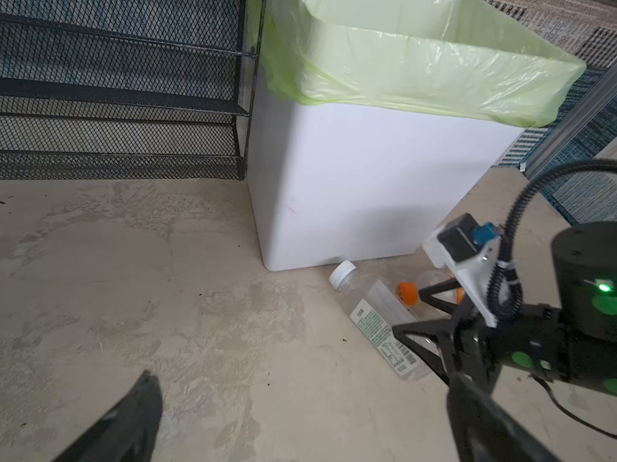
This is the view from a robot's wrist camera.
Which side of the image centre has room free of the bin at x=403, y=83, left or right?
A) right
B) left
B
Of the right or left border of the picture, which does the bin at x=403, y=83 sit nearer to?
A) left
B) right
B
